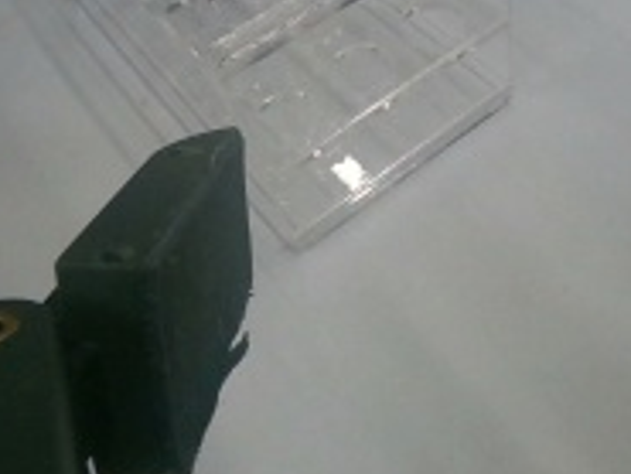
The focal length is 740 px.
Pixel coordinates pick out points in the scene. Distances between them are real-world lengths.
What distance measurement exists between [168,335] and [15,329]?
14mm

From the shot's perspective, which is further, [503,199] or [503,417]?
[503,199]

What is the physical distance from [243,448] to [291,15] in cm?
10.0

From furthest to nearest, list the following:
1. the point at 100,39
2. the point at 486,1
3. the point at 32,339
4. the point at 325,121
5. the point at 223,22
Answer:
the point at 100,39 → the point at 486,1 → the point at 325,121 → the point at 223,22 → the point at 32,339

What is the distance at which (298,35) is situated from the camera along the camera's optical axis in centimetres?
15.1

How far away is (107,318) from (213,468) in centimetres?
11.5

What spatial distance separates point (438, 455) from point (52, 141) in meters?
0.156

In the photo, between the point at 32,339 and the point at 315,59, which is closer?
the point at 32,339

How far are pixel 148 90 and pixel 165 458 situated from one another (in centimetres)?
18.9

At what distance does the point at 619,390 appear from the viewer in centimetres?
16.7

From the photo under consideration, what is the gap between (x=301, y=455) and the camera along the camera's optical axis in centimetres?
17.7

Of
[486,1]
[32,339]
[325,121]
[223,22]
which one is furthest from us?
[486,1]

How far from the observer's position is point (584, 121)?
20.8cm

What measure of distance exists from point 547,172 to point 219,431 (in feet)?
0.359

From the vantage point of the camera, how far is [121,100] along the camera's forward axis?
9.81 inches

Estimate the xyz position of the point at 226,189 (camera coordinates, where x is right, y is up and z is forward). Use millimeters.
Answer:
(-11, 6, 94)

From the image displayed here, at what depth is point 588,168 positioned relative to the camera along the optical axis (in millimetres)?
199

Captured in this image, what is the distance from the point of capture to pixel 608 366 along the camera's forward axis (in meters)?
0.170

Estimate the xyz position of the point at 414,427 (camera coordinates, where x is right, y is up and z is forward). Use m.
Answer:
(0.024, -0.044, 0.174)

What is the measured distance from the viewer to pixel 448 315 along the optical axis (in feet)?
0.612

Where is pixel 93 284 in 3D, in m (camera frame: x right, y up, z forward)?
(-0.020, -0.004, 0.073)

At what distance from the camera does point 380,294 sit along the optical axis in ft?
0.636

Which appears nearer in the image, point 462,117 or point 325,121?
point 325,121
